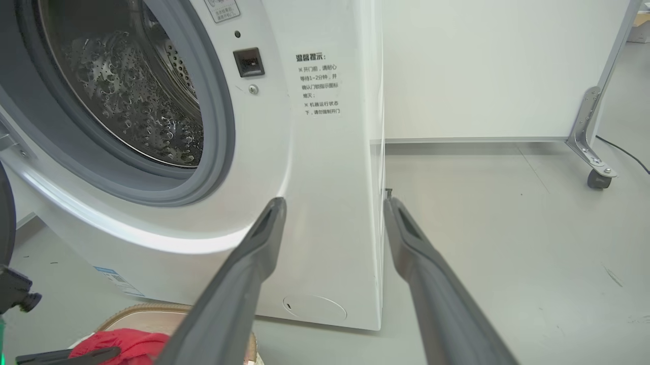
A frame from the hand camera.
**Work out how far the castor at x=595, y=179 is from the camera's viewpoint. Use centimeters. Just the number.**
60.0

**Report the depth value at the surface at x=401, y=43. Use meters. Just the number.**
0.642

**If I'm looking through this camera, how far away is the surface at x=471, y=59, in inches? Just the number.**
24.8

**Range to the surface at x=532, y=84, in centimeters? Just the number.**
63.0

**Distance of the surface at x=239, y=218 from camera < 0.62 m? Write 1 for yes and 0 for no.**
1

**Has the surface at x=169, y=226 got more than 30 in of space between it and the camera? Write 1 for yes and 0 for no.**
0

